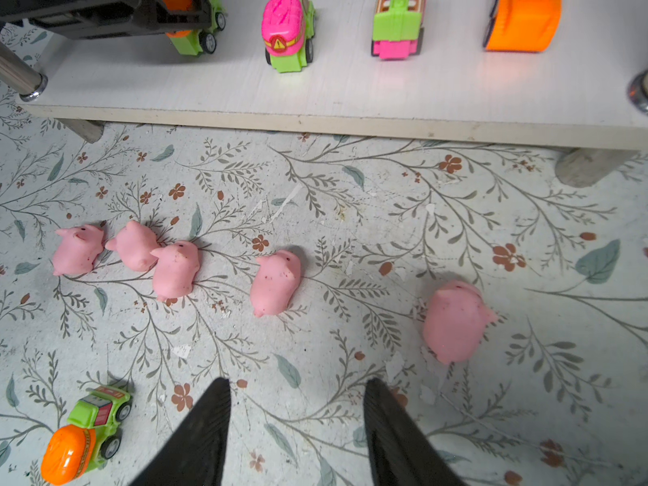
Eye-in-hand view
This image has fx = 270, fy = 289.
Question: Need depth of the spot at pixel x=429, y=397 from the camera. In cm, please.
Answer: Approximately 18.0 cm

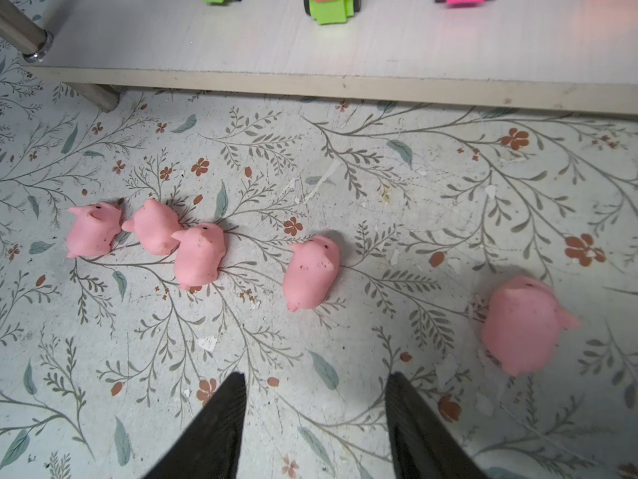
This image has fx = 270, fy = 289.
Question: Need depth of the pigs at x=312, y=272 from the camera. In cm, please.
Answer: Approximately 16.5 cm

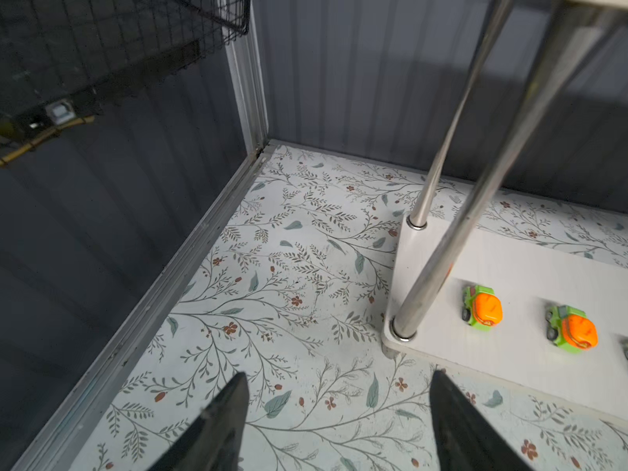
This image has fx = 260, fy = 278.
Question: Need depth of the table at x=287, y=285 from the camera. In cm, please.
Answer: Approximately 39.3 cm

